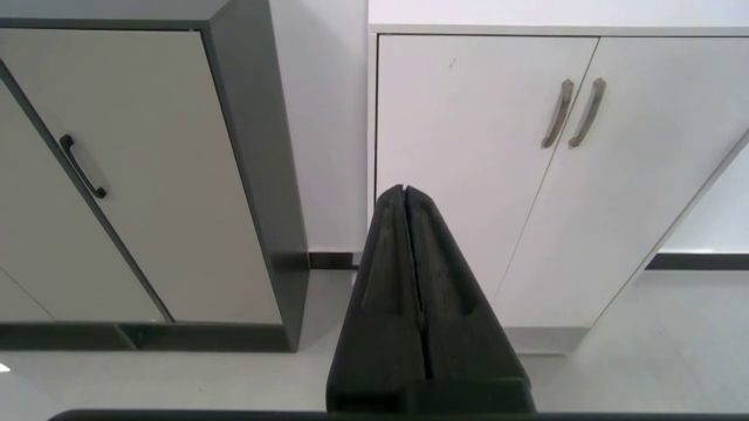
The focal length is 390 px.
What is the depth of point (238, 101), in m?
0.51
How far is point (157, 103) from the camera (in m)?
0.47
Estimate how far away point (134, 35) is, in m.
0.42
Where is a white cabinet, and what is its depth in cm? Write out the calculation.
Position in the image: (469, 176)
Endpoints: (370, 176), (717, 176)
Apparent span = 717 - 370 = 347 px
Physical span ~ 49.3 cm
Distance from the camera = focal length * physical span / apparent span = 390 * 49.3 / 347 = 55.4 cm
